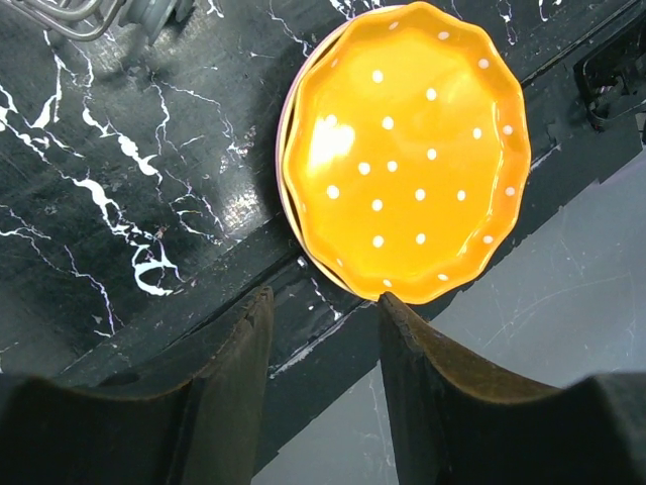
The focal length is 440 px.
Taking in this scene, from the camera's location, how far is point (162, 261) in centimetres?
28.9

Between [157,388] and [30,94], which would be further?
[30,94]

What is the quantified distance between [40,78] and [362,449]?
36.0 cm

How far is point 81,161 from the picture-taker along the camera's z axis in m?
0.262

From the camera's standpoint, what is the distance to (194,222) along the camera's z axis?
0.292 meters

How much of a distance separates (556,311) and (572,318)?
0.027 meters

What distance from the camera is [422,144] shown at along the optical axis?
30.7cm

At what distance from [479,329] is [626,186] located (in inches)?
8.44

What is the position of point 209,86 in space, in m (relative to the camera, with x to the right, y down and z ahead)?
(-0.072, -0.099, 0.279)

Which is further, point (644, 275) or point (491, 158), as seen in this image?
point (644, 275)

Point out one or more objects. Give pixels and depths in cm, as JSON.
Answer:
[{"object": "orange dotted plate", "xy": [409, 152], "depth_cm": 30.3}]

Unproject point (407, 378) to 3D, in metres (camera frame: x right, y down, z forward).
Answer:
(0.017, 0.028, 0.089)

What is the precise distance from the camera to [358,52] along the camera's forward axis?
27.5cm

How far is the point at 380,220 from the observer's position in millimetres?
303

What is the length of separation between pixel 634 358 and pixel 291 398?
41.6cm

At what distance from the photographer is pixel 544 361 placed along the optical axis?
1.443ft

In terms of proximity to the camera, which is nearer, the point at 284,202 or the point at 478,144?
the point at 284,202

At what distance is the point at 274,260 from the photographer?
321 mm
